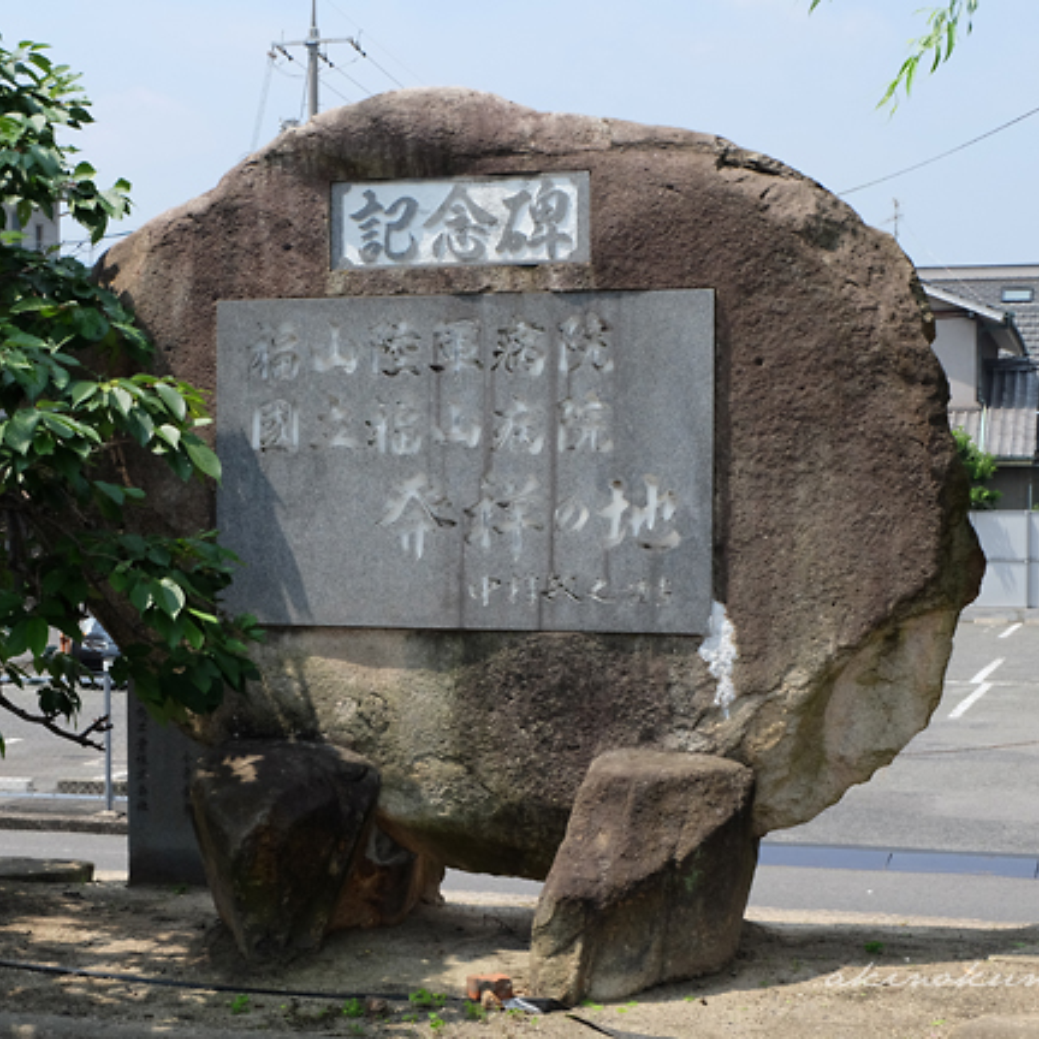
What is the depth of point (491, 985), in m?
5.348
